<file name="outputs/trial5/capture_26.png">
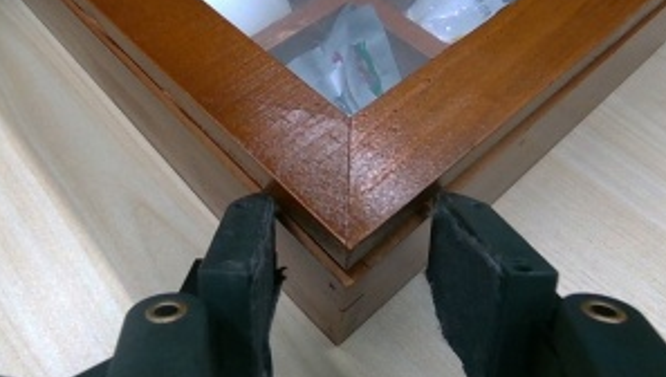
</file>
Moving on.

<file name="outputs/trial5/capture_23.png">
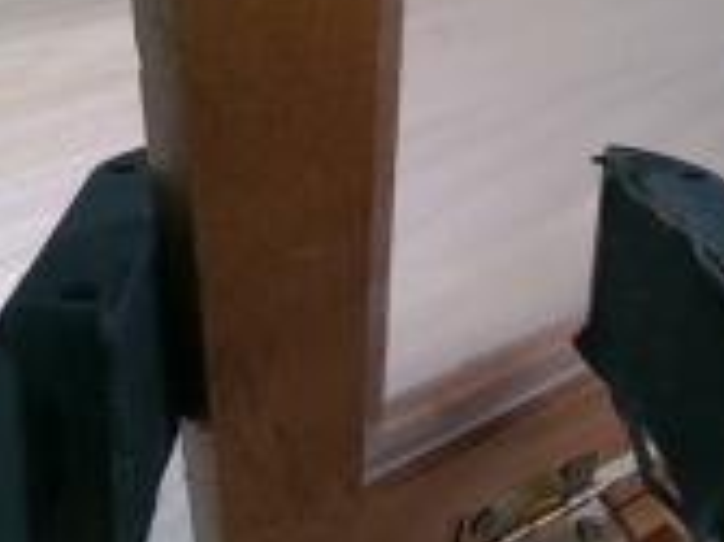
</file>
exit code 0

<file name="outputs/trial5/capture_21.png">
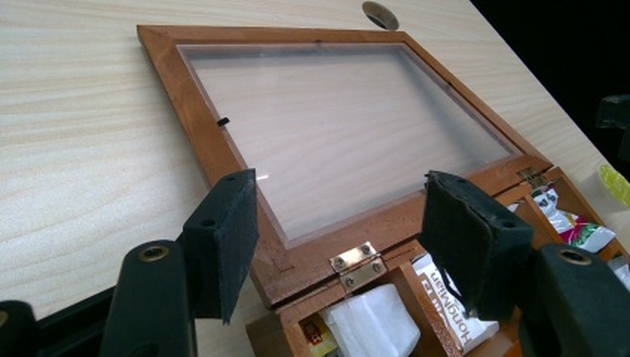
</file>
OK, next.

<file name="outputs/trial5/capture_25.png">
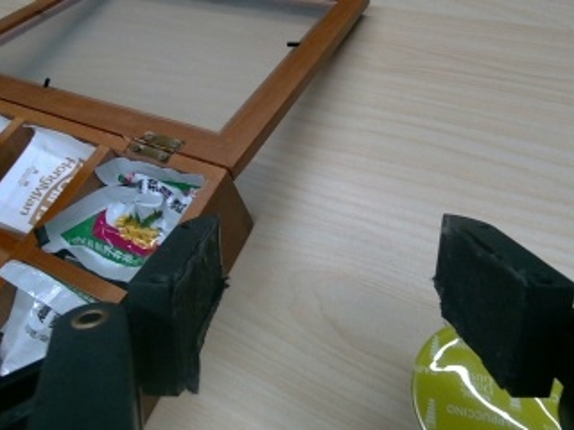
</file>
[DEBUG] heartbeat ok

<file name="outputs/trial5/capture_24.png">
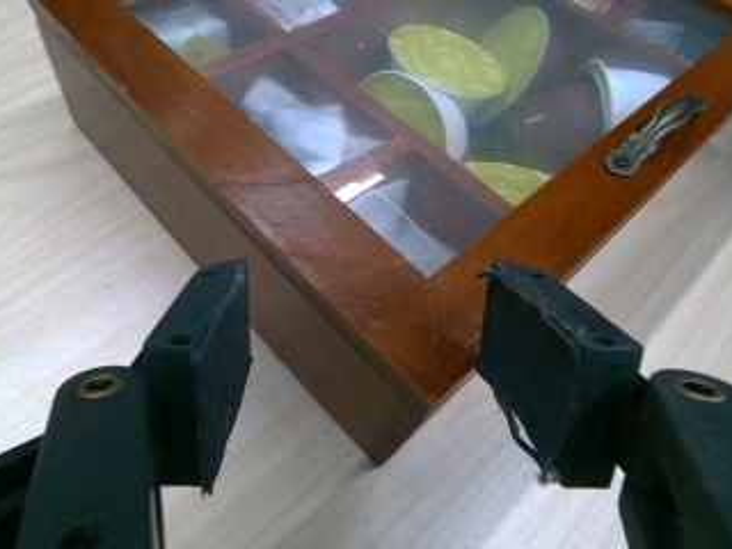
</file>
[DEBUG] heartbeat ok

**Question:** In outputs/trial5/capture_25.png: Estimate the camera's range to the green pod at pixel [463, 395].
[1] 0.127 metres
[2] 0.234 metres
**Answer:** 1

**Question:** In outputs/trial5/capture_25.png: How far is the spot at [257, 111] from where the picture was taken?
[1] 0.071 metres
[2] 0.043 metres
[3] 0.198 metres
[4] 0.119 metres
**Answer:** 3

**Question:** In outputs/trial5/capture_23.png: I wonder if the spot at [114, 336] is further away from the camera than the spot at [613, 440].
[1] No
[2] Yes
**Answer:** 1

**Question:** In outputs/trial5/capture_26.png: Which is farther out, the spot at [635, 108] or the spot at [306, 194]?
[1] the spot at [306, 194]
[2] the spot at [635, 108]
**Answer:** 2

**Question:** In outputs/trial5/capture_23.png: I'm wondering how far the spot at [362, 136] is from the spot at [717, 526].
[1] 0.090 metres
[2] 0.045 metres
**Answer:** 2

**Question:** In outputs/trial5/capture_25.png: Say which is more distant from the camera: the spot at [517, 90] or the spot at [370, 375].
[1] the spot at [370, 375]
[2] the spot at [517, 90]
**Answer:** 2

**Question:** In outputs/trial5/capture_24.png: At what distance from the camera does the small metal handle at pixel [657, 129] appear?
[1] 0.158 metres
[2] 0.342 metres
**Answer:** 1

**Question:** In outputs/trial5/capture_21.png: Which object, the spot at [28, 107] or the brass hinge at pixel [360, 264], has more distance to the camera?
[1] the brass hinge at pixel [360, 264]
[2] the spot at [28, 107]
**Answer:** 2

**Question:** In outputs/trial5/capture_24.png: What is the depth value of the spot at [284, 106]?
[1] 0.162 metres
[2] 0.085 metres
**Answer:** 1

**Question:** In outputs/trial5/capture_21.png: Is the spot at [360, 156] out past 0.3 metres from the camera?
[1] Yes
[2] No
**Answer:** 2

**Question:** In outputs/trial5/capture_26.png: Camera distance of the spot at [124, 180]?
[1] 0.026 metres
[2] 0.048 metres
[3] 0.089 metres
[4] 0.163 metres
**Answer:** 4

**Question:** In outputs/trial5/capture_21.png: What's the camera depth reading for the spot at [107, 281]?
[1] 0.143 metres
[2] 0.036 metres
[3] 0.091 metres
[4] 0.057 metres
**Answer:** 1

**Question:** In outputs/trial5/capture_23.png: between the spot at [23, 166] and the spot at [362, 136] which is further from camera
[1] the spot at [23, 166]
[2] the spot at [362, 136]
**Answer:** 1

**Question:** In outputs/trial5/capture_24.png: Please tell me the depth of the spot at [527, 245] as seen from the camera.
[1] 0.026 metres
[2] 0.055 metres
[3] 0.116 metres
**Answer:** 3

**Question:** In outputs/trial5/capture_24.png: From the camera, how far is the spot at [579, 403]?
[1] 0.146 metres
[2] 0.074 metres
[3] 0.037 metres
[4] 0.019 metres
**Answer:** 2

